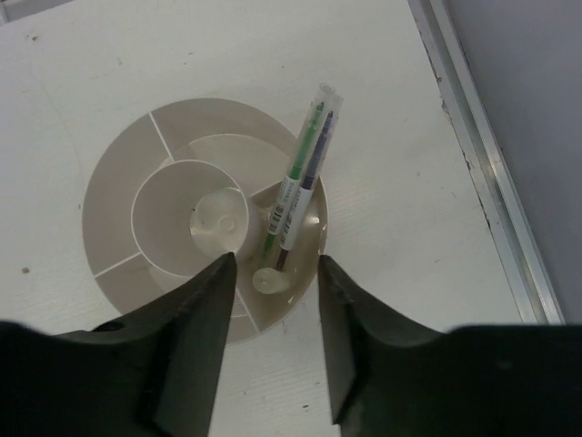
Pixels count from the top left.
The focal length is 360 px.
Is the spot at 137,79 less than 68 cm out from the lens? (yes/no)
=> Yes.
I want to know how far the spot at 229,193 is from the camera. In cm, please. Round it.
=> About 28 cm from the camera.
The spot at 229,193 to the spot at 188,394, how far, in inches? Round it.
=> Close to 8 in.
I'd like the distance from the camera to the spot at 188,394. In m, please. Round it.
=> I'd estimate 0.08 m.
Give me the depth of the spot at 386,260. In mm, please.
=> Close to 297 mm.
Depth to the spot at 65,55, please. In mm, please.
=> That's 313 mm.
